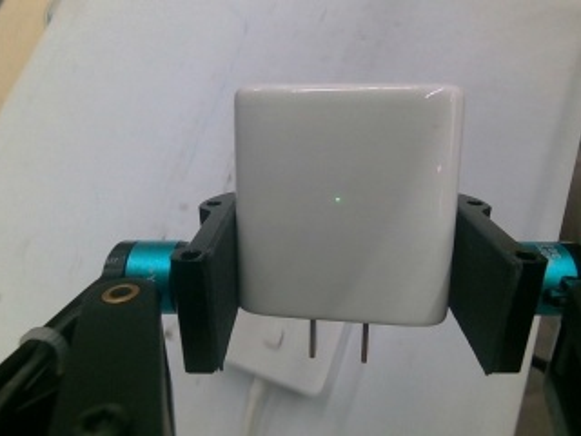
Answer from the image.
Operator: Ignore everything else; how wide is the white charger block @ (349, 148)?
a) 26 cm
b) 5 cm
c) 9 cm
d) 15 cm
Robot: b
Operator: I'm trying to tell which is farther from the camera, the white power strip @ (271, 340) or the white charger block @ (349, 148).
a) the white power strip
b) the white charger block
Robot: a
